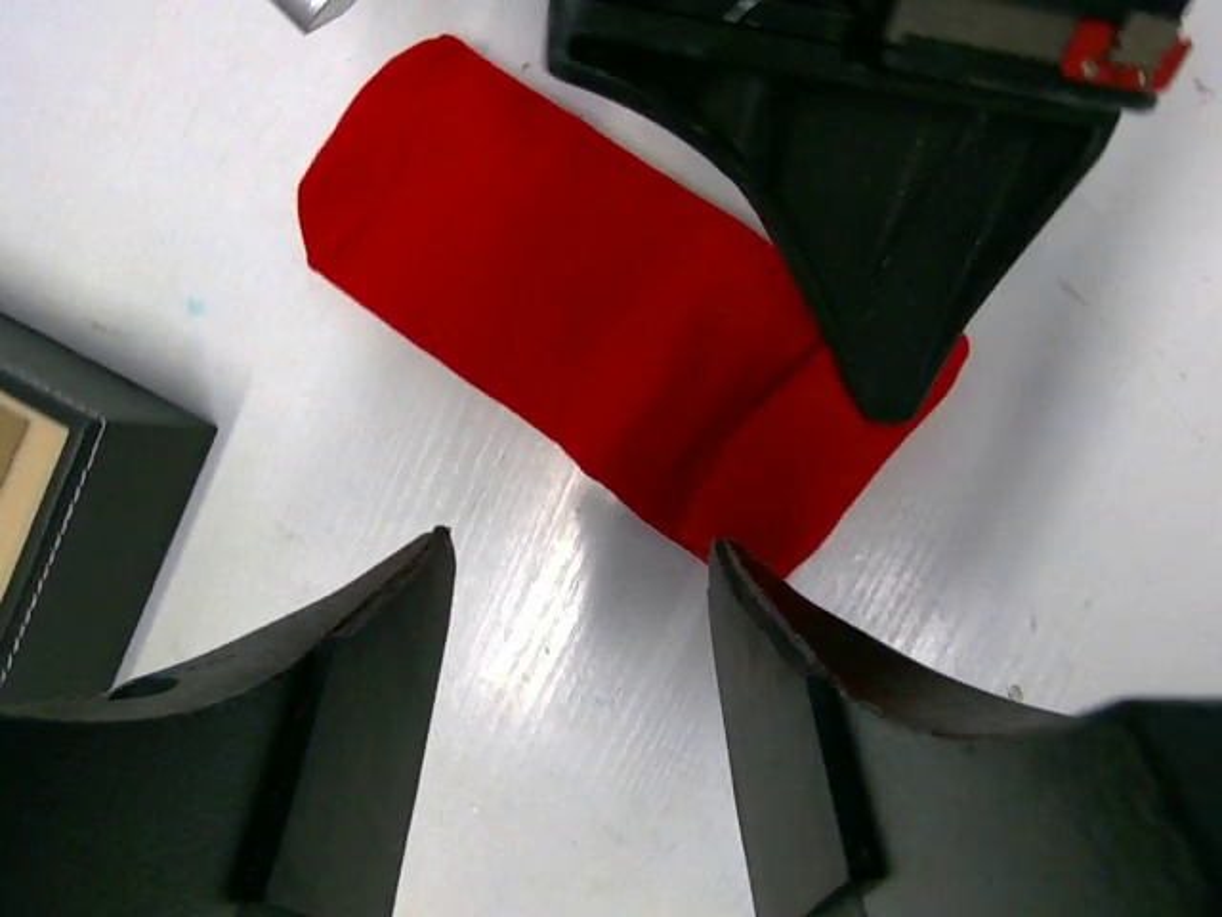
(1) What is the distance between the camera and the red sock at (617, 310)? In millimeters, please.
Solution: 210mm
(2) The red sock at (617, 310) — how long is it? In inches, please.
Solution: 7.3in
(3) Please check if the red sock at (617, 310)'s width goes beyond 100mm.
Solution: no
